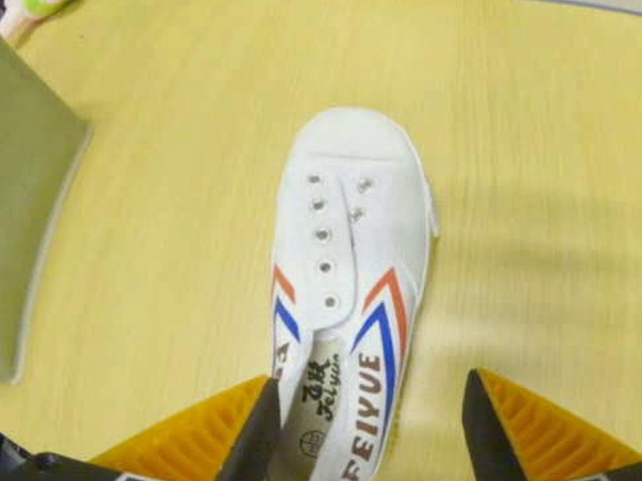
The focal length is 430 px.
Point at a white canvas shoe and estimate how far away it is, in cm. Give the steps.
Position in the image: (356, 218)
Edges: (273, 309), (415, 316)
Apparent span = sqrt((415 - 273)^2 + (316 - 309)^2) = 142 px
True span ≈ 6.4 cm
Distance from the camera = focal length * true span / apparent span = 430 * 6.4 / 142 = 19.4 cm
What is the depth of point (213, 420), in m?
0.109
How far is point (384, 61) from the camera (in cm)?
31.1
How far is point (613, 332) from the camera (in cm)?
20.0
